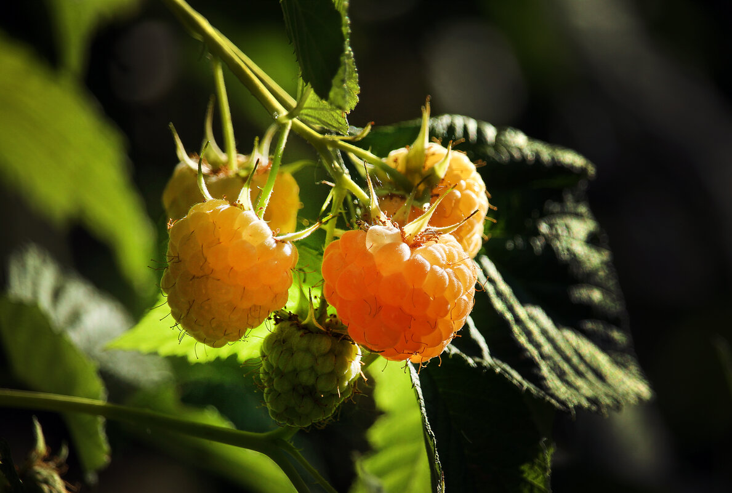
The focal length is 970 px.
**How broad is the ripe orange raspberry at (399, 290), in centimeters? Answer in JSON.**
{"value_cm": 1.8}

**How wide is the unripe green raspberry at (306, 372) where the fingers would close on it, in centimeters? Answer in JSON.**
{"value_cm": 1.3}

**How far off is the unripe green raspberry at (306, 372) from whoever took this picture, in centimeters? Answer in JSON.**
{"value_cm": 12.0}

